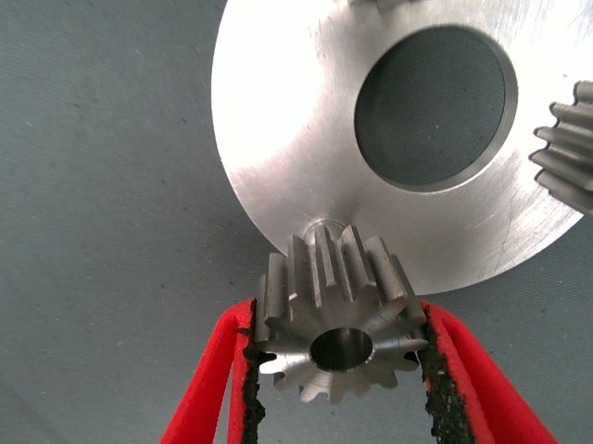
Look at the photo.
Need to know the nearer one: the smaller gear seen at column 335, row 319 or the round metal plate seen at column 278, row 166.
The smaller gear sits closer.
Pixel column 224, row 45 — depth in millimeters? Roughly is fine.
The depth is 106 millimeters.
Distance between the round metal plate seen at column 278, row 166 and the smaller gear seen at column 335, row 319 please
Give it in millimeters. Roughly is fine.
Roughly 61 millimeters in a straight line.
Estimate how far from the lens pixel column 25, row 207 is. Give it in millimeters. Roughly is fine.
I'd say 135 millimeters.
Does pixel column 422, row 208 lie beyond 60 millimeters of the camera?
yes
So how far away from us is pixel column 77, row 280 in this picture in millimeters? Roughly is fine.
Roughly 150 millimeters.
